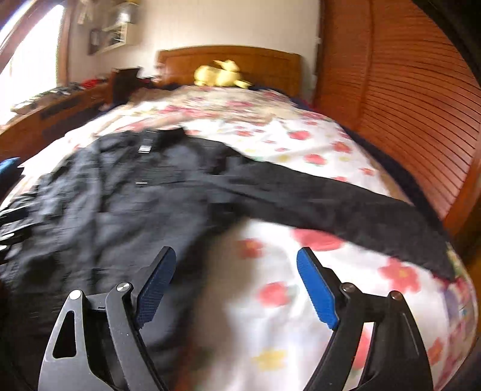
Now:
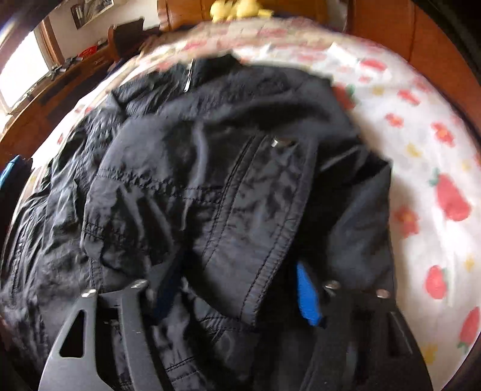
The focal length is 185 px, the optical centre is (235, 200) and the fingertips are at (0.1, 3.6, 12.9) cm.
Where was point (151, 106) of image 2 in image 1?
[120, 159]
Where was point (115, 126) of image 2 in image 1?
[92, 168]
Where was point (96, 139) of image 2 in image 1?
[77, 172]
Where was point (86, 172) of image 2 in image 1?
[67, 191]
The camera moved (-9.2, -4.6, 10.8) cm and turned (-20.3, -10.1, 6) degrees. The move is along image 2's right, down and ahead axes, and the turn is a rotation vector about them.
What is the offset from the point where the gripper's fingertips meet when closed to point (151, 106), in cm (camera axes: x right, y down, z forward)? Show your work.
In image 1: (120, 159)
Lens distortion: too large to triangulate
Estimated depth ≈ 25.0 cm
Right of the camera ≈ -13.8 cm
Down from the camera ≈ -15.4 cm
Offset = (right, down, depth) - fingertips = (-13.8, -15.4, 25.0) - (0.1, 3.6, 12.9) = (-13.9, -19.0, 12.1) cm
Between the fingers? no
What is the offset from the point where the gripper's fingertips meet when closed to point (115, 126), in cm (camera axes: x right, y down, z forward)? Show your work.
In image 1: (92, 168)
Lens distortion: too large to triangulate
Estimated depth ≈ 22.1 cm
Right of the camera ≈ -18.3 cm
Down from the camera ≈ -11.4 cm
Offset = (right, down, depth) - fingertips = (-18.3, -11.4, 22.1) - (0.1, 3.6, 12.9) = (-18.4, -15.0, 9.2) cm
Between the fingers? no
